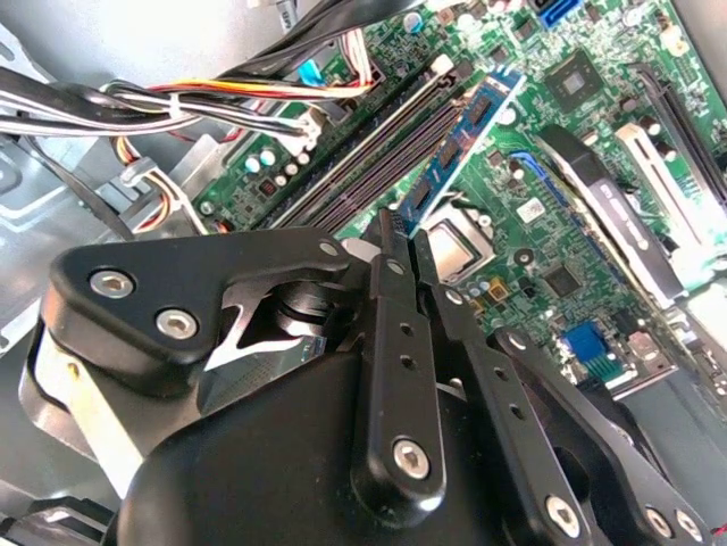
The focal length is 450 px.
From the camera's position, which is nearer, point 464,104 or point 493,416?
point 493,416

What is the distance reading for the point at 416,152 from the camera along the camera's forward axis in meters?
0.235

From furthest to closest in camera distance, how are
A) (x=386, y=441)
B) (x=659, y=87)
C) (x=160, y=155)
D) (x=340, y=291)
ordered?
(x=160, y=155) → (x=659, y=87) → (x=340, y=291) → (x=386, y=441)

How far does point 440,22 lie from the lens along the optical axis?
206mm

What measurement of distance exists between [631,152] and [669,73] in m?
0.039

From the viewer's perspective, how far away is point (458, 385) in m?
0.096

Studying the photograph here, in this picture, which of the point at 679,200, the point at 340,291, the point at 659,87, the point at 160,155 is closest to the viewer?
the point at 340,291

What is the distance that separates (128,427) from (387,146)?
0.645 ft

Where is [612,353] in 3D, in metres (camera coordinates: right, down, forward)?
(0.155, 0.052, 0.275)

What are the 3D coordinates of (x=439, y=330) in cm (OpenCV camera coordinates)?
(1.9, 1.5, 10.9)

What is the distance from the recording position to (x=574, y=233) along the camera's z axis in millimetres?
260

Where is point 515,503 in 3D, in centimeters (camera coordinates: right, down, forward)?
(2.3, 3.5, 6.8)

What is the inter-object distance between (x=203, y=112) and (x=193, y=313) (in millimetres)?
129

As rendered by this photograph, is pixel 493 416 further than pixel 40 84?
No

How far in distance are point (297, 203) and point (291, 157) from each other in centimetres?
3.2

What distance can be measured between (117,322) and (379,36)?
0.189 m

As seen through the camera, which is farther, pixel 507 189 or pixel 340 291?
pixel 507 189

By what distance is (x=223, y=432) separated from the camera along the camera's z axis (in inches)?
2.57

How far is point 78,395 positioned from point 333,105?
15.4cm

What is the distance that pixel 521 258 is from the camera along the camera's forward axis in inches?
10.60

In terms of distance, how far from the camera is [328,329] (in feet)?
0.384

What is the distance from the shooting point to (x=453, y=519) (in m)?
0.067

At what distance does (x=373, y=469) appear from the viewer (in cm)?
6.4
